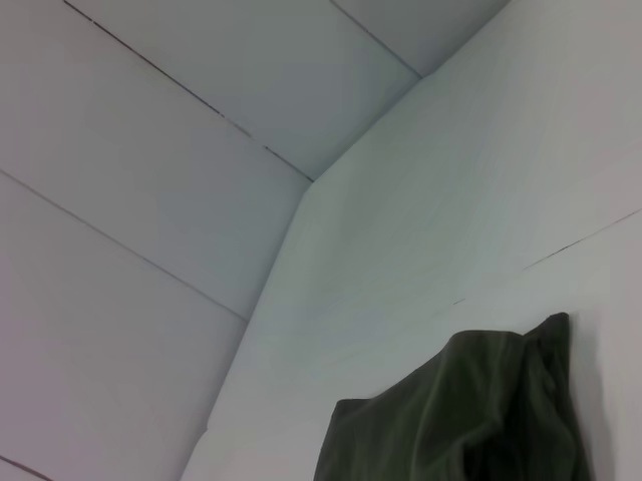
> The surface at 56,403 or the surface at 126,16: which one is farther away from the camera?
The surface at 126,16 is farther.
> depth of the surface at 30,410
Somewhere near 34.9 inches.
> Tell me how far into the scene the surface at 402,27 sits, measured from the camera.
The surface at 402,27 sits about 40.6 inches away.
